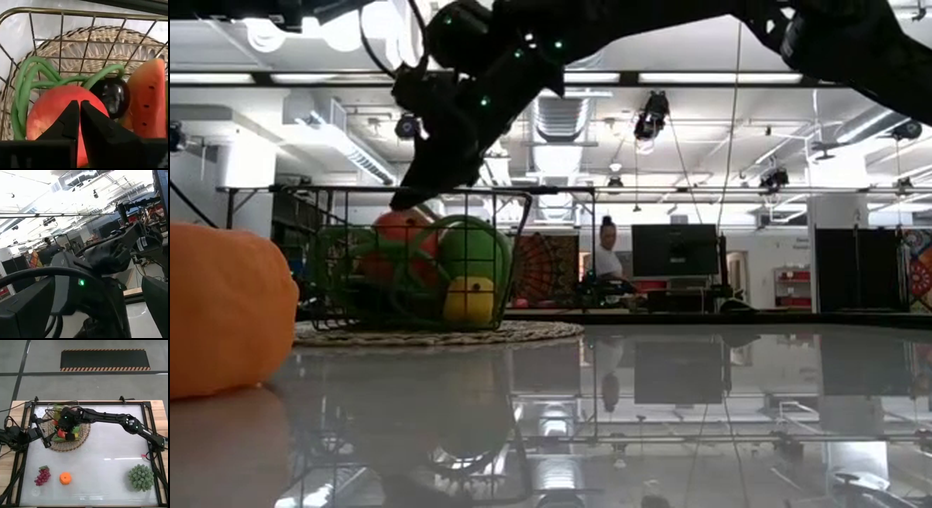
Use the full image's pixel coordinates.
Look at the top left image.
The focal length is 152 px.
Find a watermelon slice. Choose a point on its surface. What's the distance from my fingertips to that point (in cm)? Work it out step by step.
Where the fingertips would meet: at (83, 108), depth ≈ 10.9 cm
Watermelon slice: at (149, 98), depth ≈ 14.8 cm
Forward = object depth - fingertip depth = 14.8 - 10.9 = 3.9 cm
Right of the fingertips ≈ 6.9 cm
Down from the fingertips ≈ -0.3 cm
Straight-line distance = √(forward² + right² + down²) = √(3.9² + 6.9² + (-0.3)²) = 7.9 cm
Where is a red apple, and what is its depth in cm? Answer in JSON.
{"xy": [52, 109], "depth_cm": 12.8}
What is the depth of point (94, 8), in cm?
28.2
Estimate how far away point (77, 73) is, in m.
0.237
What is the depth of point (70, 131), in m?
0.064
